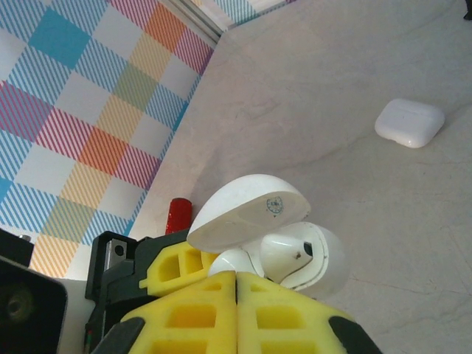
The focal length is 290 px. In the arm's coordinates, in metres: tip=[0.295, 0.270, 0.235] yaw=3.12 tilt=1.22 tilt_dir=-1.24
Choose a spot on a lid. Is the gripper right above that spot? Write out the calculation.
Lid: pixel (247, 210)
Spot straight below the gripper: (430, 342)
Gap right in the picture ≈ 0.013 m (measured in the arm's xy plane; from this camera angle, the point appears left of the landing spot)
Gap up in the picture ≈ 0.019 m
Picture right, in the arm's axes = (cos(yaw), sin(yaw)) = (cos(3.12), sin(3.12)) = (-1.000, 0.022)
Picture up, in the arm's axes = (-sin(yaw), cos(yaw)) = (-0.022, -1.000)
Move = gap right × picture right + gap up × picture up = 0.013 × (-1.000, 0.022) + 0.019 × (-0.022, -1.000) = (-0.013, -0.019) m
New position = tip + move = (0.295, 0.270) + (-0.013, -0.019) = (0.282, 0.251) m
Length of the move = √((-0.013)² + (-0.019)²) = 0.023 m
Lined up (within 0.02 m)? 0.023 ≥ 0.02, so no
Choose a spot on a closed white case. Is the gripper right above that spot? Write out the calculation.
Closed white case: pixel (409, 122)
Spot straight below the gripper: (430, 342)
Gap right in the picture ≈ 0.055 m (measured in the arm's xy plane; from this camera angle, the point appears left of the landing spot)
Gap up in the picture ≈ 0.185 m
Picture right, in the arm's axes = (cos(yaw), sin(yaw)) = (cos(3.12), sin(3.12)) = (-1.000, 0.022)
Picture up, in the arm's axes = (-sin(yaw), cos(yaw)) = (-0.022, -1.000)
Move = gap right × picture right + gap up × picture up = 0.055 × (-1.000, 0.022) + 0.185 × (-0.022, -1.000) = (-0.059, -0.184) m
New position = tip + move = (0.295, 0.270) + (-0.059, -0.184) = (0.236, 0.086) m
Length of the move = √((-0.059)² + (-0.184)²) = 0.193 m
Lined up (within 0.02 m)? 0.193 ≥ 0.02, so no
